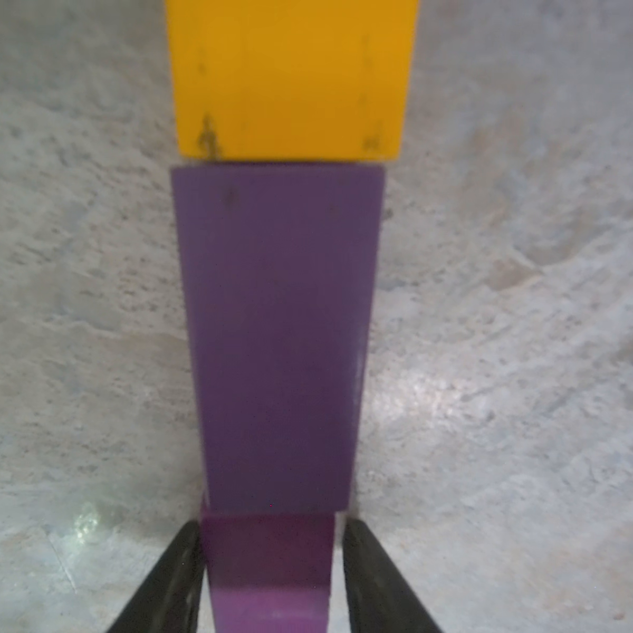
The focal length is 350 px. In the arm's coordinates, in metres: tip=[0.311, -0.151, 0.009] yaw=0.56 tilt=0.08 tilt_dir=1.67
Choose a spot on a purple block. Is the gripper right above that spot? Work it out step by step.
Purple block: at (268, 555)
Spot straight below the gripper: (277, 533)
Offset right in the image ≈ -0.002 m
Offset up in the image ≈ 0.010 m (measured in the arm's xy plane; from this camera angle, the point appears below the landing spot)
Image right, in the arm's axes = (cos(yaw), sin(yaw)) = (cos(0.56), sin(0.56)) = (0.847, 0.531)
Image up, in the arm's axes = (-sin(yaw), cos(yaw)) = (-0.531, 0.847)
Move = offset right × image right + offset up × image up = -0.002 × (0.847, 0.531) + 0.010 × (-0.531, 0.847) = (-0.007, 0.007) m
New position = tip + move = (0.311, -0.151) + (-0.007, 0.007) = (0.304, -0.144) m
Length of the move = √((-0.007)² + 0.007²) = 0.010 m
Lined up (within 0.02 m)? 0.010 < 0.02, so yes
